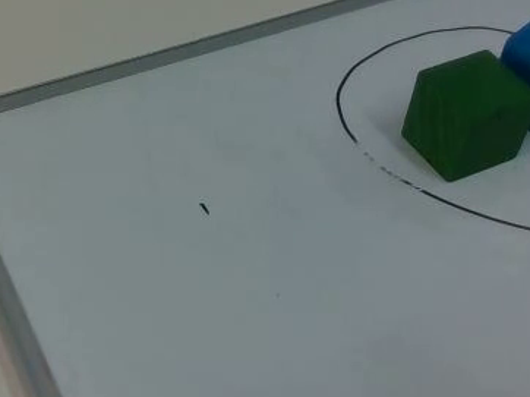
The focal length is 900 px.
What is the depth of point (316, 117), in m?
0.580
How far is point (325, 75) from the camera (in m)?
0.609
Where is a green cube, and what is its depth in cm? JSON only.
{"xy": [472, 110], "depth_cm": 50.1}
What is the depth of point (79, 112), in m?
0.587
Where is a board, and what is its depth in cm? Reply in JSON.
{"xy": [264, 323], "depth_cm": 46.9}
